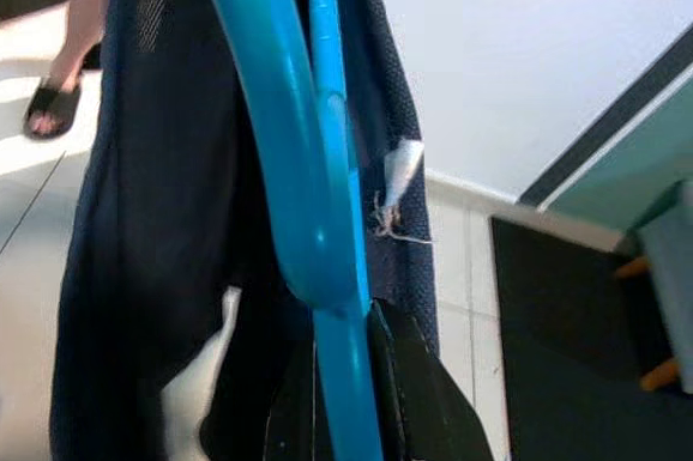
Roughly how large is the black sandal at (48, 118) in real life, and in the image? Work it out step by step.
True size ≈ 12.2 cm
Endpoints: (44, 139), (56, 89)
Apparent size = √((56 − 44)² + (139 − 89)²) = 51 px
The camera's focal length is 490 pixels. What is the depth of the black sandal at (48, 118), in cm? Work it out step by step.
Distance = focal length × true size ÷ apparent size = 490 × 12.2 ÷ 51 = 117.2 cm
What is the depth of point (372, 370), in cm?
7.5
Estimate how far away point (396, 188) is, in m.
0.123
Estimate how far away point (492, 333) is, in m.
1.086
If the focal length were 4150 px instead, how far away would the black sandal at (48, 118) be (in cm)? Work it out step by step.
Distance = focal length × true size ÷ apparent size = 4150 × 12.2 ÷ 51 = 992.7 cm
